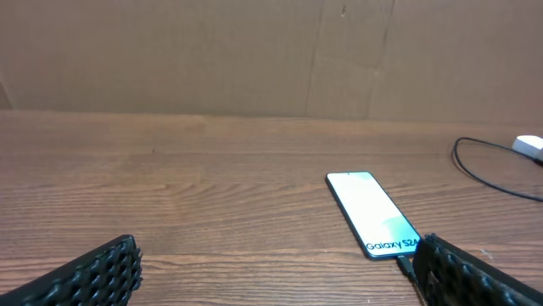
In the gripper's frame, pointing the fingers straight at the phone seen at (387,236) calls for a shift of 5.3 inches right and 6.1 inches down.
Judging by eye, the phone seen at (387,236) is 12.5 inches from the camera.
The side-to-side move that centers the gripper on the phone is 5.3 inches right.
